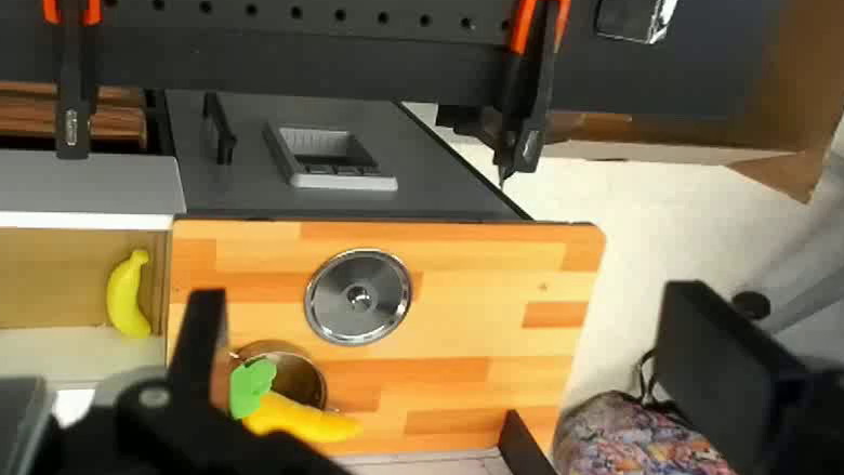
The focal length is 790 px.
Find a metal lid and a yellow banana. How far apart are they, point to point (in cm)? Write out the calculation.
Metal lid: pixel (361, 287), depth ≈ 71.0 cm
Yellow banana: pixel (121, 289), depth ≈ 76.6 cm
Gap across the image ≈ 22.8 cm
Depth gap = 76.6 − 71.0 = 5.6 cm
Total distance = √(gap across the image² + depth gap²) = √(22.8² + 5.6²) = 23.5 cm
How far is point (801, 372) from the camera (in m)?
0.13
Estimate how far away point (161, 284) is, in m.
0.73
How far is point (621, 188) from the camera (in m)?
1.45
